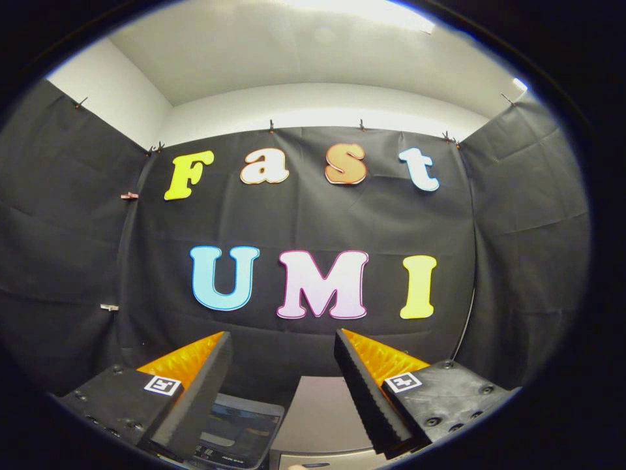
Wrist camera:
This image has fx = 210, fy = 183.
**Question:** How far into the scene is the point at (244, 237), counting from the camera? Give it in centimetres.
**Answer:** around 84.5 centimetres

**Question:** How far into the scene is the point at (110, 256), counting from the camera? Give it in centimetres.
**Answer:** around 70.4 centimetres

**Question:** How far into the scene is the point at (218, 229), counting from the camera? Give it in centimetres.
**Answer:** around 85.7 centimetres

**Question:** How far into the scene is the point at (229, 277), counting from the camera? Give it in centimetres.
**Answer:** around 79.1 centimetres

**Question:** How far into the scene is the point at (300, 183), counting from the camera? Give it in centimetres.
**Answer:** around 91.4 centimetres

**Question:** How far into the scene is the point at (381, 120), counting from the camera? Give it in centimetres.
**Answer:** around 171.0 centimetres

